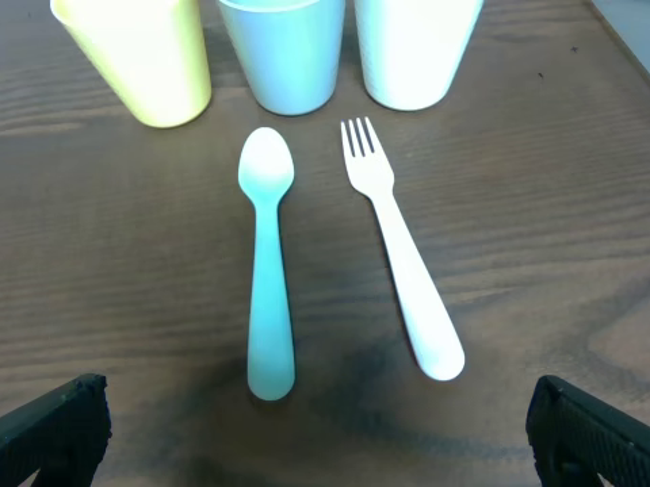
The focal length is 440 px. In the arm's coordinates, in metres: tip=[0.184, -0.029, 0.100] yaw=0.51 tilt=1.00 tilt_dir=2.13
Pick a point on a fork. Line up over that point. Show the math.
Fork: pixel (436, 345)
Spot straight below the gripper: (326, 453)
Error right in the picture: about 0.052 m
Error up in the picture: about 0.046 m
Picture right, in the arm's axes = (cos(yaw), sin(yaw)) = (cos(0.51), sin(0.51)) = (0.873, 0.488)
Picture up, in the arm's axes = (-sin(yaw), cos(yaw)) = (-0.488, 0.873)
Move = error right * picture right + error up * picture up = 0.052 * (0.873, 0.488) + 0.046 * (-0.488, 0.873) = (0.023, 0.066) m
Target = tip + move = (0.184, -0.029) + (0.023, 0.066) = (0.207, 0.037) m
Distance to move = sqrt(0.023^2 + 0.066^2) = 0.070 m
Lined up before moving (within 0.02 m)? 0.070 >= 0.02, so no
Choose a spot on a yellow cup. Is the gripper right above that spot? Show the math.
Yellow cup: pixel (138, 35)
Spot straight below the gripper: (326, 453)
Error right in the picture: about -0.095 m
Error up in the picture: about 0.189 m
Picture right, in the arm's axes = (cos(yaw), sin(yaw)) = (cos(0.51), sin(0.51)) = (0.873, 0.488)
Picture up, in the arm's axes = (-sin(yaw), cos(yaw)) = (-0.488, 0.873)
Move = error right * picture right + error up * picture up = -0.095 * (0.873, 0.488) + 0.189 * (-0.488, 0.873) = (-0.175, 0.119) m
Target = tip + move = (0.184, -0.029) + (-0.175, 0.119) = (0.009, 0.090) m
Distance to move = sqrt((-0.175)^2 + 0.119^2) = 0.212 m
Lined up (within 0.02 m)? 0.212 >= 0.02, so no
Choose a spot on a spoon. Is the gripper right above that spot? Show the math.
Spoon: pixel (264, 157)
Spot straight below the gripper: (326, 453)
Error right in the picture: about -0.037 m
Error up in the picture: about 0.162 m
Picture right, in the arm's axes = (cos(yaw), sin(yaw)) = (cos(0.51), sin(0.51)) = (0.873, 0.488)
Picture up, in the arm's axes = (-sin(yaw), cos(yaw)) = (-0.488, 0.873)
Move = error right * picture right + error up * picture up = -0.037 * (0.873, 0.488) + 0.162 * (-0.488, 0.873) = (-0.111, 0.123) m
Target = tip + move = (0.184, -0.029) + (-0.111, 0.123) = (0.073, 0.094) m
Distance to move = sqrt((-0.111)^2 + 0.123^2) = 0.166 m
Lined up (within 0.02 m)? 0.166 >= 0.02, so no
